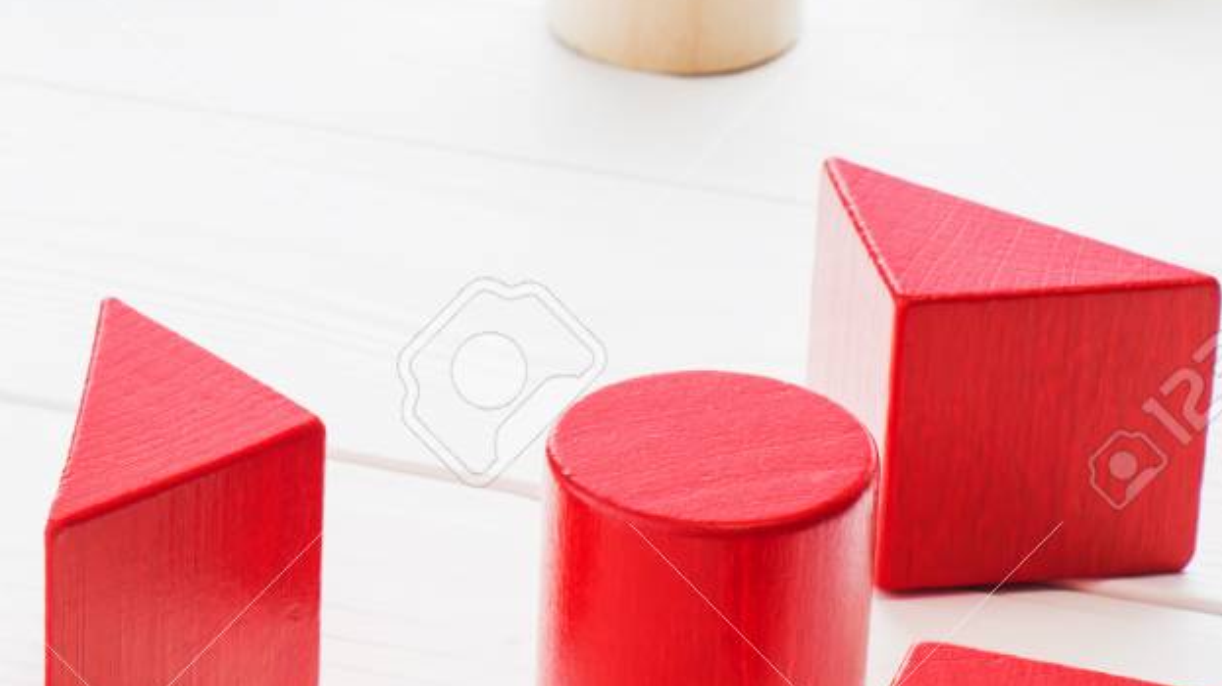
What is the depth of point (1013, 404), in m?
0.622
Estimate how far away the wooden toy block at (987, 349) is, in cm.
64.1
